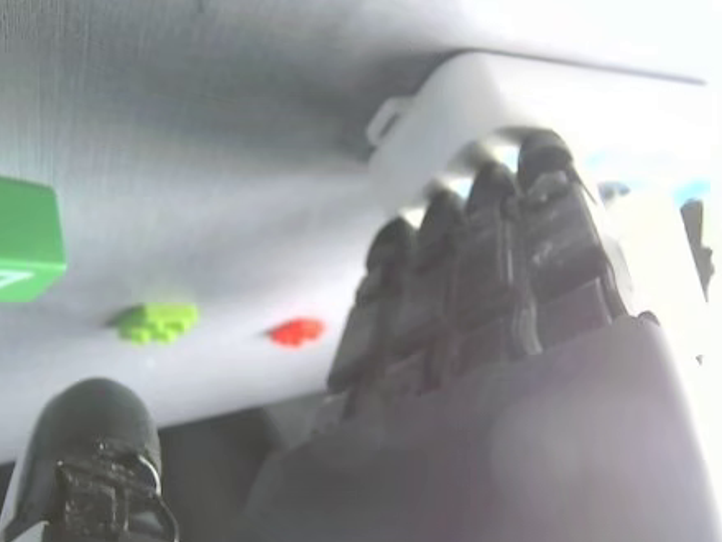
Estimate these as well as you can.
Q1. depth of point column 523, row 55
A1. Approximately 22.5 cm.

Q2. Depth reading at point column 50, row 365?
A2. Approximately 40.6 cm.

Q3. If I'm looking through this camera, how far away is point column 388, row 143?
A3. Approximately 23.3 cm.

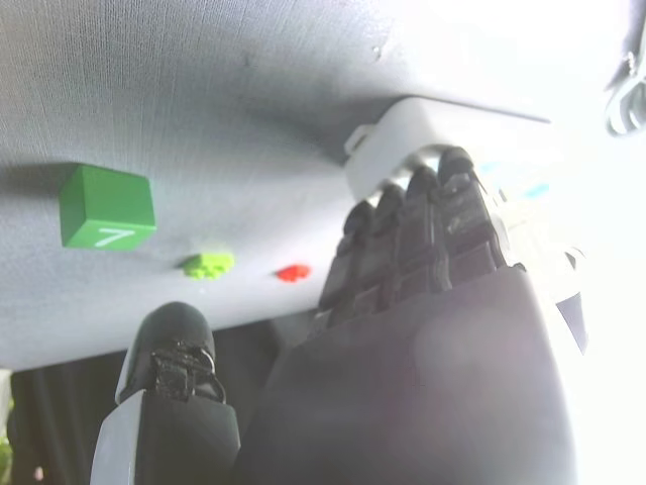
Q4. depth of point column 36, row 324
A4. Approximately 39.6 cm.

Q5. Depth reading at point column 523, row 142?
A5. Approximately 24.1 cm.

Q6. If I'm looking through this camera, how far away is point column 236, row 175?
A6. Approximately 23.1 cm.

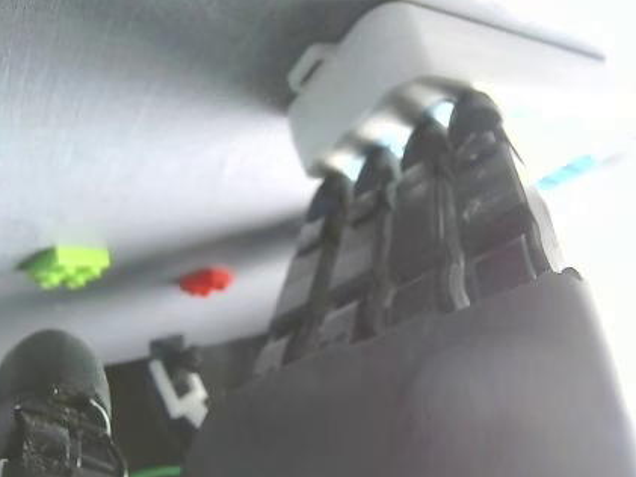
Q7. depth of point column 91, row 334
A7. Approximately 56.4 cm.

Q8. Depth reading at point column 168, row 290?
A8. Approximately 49.5 cm.

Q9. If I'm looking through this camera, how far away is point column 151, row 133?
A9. Approximately 23.4 cm.

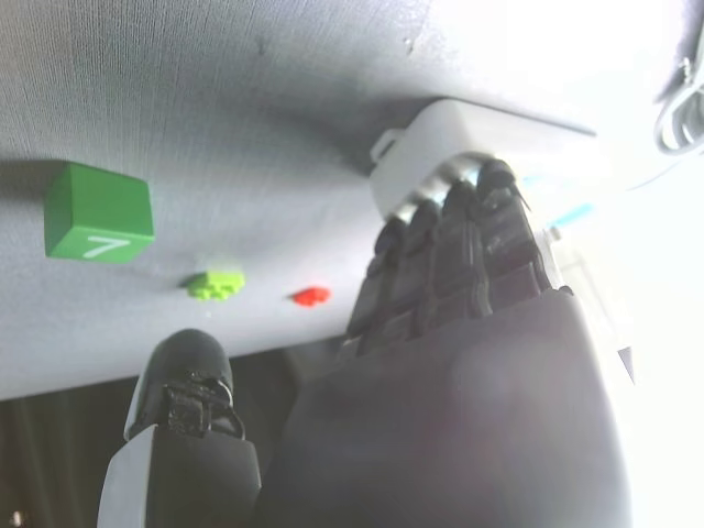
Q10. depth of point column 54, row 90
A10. Approximately 13.3 cm.

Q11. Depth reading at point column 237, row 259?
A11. Approximately 32.7 cm.

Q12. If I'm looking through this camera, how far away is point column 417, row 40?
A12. Approximately 16.2 cm.

